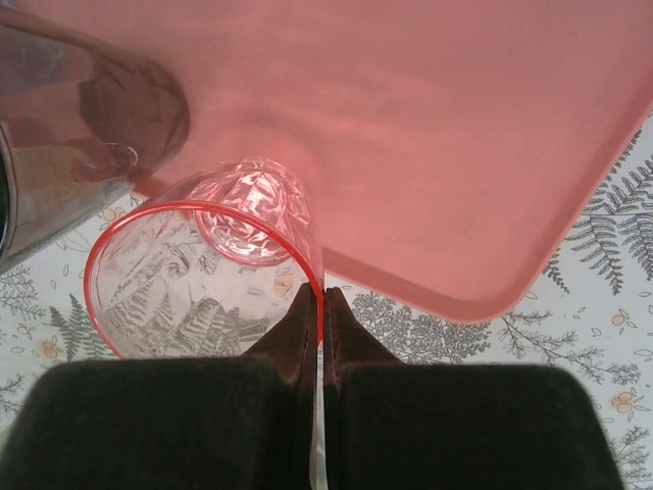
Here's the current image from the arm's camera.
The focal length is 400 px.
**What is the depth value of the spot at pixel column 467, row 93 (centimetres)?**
20.5

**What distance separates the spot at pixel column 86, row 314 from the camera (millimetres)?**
272

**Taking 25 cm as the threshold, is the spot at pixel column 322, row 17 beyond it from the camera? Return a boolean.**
False

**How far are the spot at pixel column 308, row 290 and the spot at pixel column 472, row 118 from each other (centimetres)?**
13.7

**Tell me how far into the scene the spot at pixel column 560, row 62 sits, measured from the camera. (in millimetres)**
197

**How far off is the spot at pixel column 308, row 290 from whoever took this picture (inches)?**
5.3

